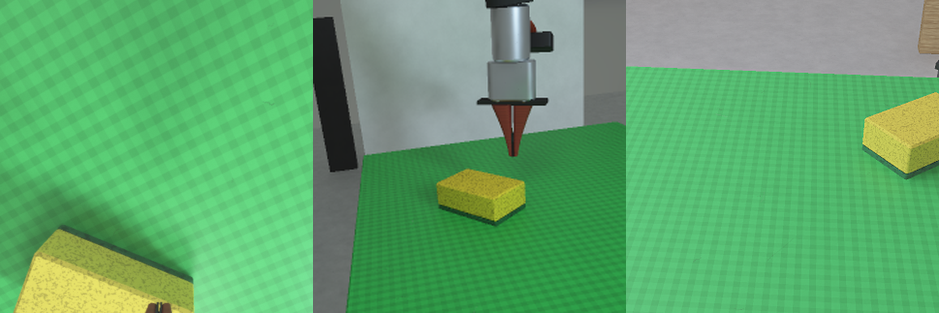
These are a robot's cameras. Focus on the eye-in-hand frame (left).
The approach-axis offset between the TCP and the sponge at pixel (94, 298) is 1.0 in.
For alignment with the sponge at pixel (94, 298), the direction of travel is left.
